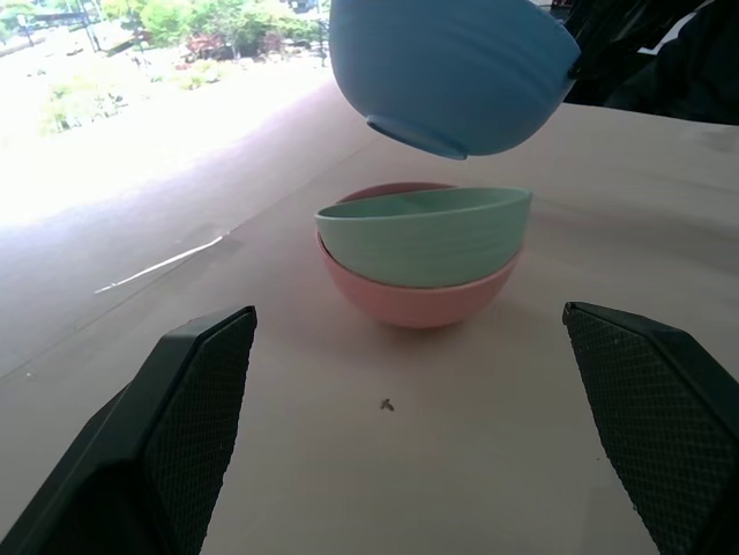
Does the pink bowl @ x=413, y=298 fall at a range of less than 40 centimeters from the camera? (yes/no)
yes

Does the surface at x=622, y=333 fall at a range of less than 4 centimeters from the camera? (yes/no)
no

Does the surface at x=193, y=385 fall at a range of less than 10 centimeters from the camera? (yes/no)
yes

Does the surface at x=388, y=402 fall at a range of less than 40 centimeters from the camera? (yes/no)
yes

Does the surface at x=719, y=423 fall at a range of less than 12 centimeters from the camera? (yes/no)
yes

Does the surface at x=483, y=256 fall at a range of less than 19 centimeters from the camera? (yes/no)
no

